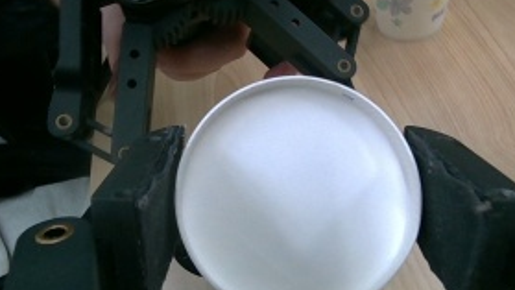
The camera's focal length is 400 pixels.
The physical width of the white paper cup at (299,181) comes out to 5.1 centimeters.
